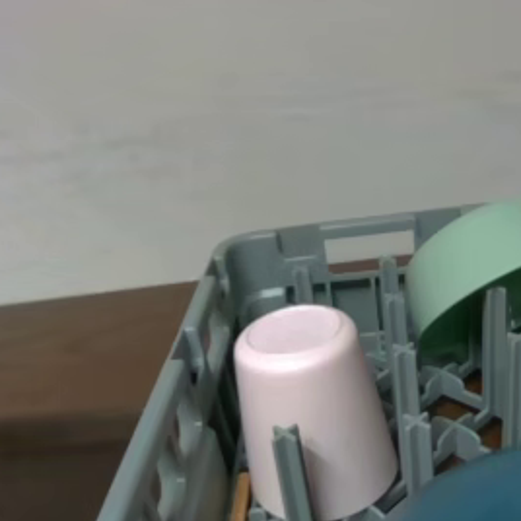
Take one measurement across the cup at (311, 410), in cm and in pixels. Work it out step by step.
Physical size ≈ 10.0 cm
Edge pixels: (291, 308), (334, 520)
Size in the image = sqrt((334 - 291)^2 + (520 - 308)^2) = 216 px
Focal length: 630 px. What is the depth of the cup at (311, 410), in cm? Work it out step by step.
Distance from the camera = focal length * physical size / size in the image = 630 * 10.0 / 216 = 29.2 cm
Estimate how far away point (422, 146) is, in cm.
56.5
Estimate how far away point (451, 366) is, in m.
0.401
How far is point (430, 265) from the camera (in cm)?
35.4
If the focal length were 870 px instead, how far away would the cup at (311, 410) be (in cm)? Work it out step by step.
Distance from the camera = focal length * physical size / size in the image = 870 * 10.0 / 216 = 40.3 cm
